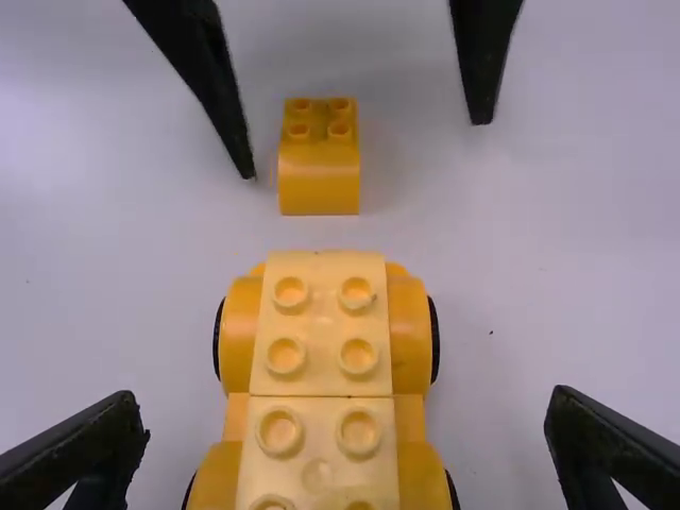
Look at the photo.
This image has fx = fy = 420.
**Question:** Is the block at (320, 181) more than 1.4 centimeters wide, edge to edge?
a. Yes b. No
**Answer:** a

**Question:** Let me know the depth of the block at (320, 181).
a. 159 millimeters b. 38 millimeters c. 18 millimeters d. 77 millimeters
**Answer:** a

